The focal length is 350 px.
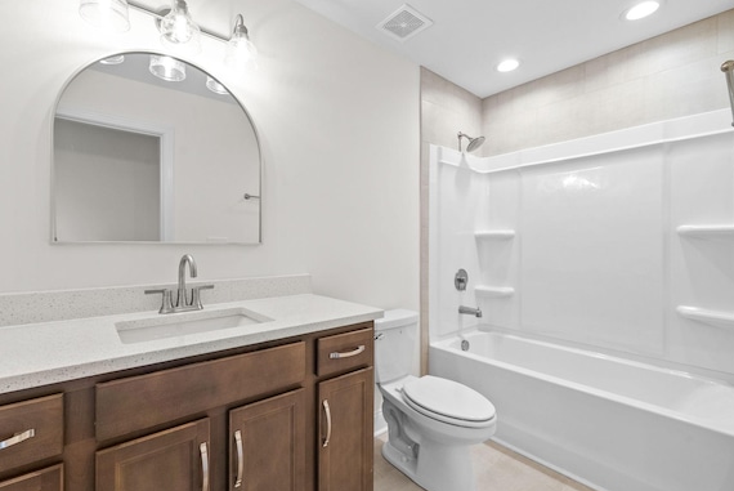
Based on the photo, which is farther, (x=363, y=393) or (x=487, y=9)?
(x=487, y=9)

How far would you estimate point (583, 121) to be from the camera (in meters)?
2.56

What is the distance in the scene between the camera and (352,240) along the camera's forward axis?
209 centimetres

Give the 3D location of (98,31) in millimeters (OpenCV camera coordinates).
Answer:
(-1015, -808, 1240)

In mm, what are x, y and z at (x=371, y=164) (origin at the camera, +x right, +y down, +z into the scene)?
(23, -517, 2191)

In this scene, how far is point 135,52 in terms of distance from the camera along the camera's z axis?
1.32 metres

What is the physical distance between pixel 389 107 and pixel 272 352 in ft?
5.92

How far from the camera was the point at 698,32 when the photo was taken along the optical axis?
209cm

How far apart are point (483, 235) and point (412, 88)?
131cm

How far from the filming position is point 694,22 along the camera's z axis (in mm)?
2092

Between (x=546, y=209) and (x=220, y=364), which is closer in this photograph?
(x=220, y=364)

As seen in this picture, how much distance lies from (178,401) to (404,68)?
2.35 m

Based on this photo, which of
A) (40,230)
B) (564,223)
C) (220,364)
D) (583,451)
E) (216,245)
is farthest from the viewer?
(564,223)

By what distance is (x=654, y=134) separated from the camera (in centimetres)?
222

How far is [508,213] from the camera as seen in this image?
2.94m

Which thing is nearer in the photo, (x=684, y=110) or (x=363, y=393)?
(x=363, y=393)

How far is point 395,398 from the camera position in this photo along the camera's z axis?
188 cm

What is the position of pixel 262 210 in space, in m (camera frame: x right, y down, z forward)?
(-0.52, -0.17, 1.68)

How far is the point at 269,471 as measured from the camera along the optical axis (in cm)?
108

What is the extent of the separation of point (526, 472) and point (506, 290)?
1.30 metres

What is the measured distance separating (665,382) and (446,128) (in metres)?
2.14

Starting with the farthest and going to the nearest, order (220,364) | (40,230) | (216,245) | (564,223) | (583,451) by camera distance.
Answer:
(564,223) → (583,451) → (216,245) → (40,230) → (220,364)

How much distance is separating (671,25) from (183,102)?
277 cm
